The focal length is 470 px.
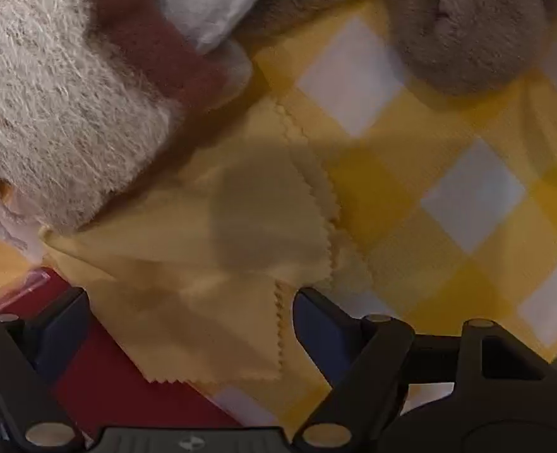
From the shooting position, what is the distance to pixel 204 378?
0.515 feet

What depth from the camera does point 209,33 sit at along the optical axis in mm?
104

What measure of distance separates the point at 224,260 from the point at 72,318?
4.9cm

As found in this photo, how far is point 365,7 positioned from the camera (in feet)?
0.404

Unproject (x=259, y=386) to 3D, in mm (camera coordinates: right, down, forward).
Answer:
(-5, 56, 160)

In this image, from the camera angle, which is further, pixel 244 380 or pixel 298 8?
pixel 244 380

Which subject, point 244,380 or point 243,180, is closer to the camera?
point 243,180

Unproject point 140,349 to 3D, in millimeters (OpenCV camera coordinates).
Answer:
(-46, 43, 155)

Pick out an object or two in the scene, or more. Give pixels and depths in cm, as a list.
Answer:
- yellow cloth [227, 244]: 14.1 cm

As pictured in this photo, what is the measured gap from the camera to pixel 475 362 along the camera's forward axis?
0.265 feet

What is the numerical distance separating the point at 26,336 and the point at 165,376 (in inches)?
2.86

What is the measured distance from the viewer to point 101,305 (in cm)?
15.1

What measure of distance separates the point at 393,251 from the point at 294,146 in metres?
0.044

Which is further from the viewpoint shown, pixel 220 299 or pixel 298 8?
pixel 220 299

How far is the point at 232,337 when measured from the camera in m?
0.153

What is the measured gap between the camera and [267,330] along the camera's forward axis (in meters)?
0.151

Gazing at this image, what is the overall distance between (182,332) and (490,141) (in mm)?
115

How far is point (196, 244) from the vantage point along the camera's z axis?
0.460ft
